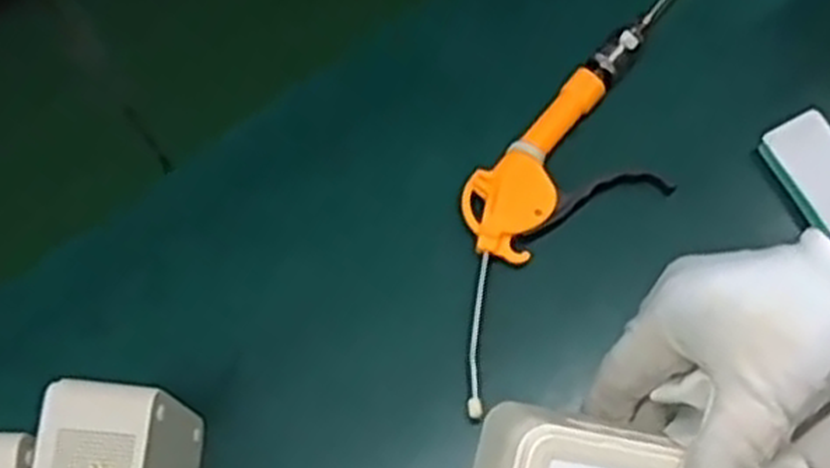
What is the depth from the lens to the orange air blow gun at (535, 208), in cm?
58.1
